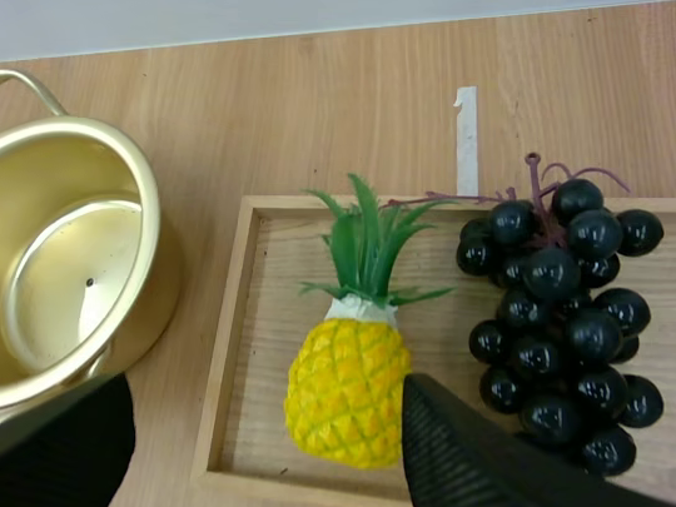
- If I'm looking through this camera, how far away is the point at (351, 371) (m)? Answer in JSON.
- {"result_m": 0.196}
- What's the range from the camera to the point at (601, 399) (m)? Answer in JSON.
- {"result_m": 0.183}
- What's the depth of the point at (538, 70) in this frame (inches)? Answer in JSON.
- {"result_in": 12.1}
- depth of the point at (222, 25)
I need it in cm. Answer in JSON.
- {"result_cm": 35.7}
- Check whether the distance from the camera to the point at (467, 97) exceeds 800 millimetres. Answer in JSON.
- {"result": false}
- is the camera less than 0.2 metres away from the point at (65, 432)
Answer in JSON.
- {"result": true}
